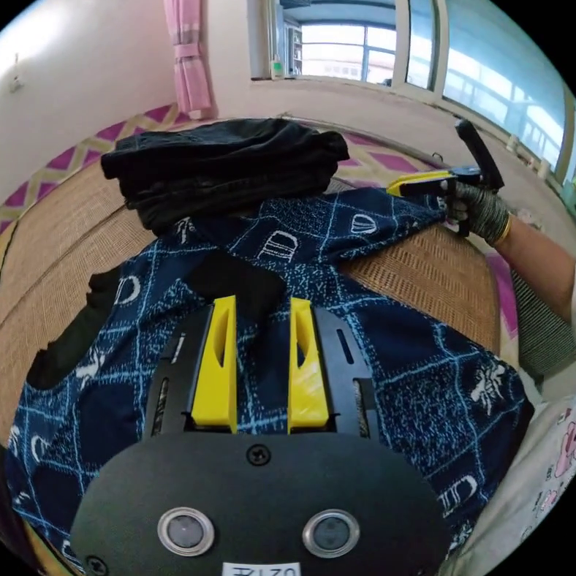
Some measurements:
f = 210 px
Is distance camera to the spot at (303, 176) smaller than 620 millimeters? Yes.
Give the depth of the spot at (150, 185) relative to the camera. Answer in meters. 0.244 meters.
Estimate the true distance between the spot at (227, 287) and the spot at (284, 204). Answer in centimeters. 18.6 centimeters.
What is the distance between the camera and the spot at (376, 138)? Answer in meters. 0.796 meters.
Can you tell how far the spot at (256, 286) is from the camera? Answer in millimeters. 223 millimeters.
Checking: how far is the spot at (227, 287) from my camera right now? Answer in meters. 0.222 meters.
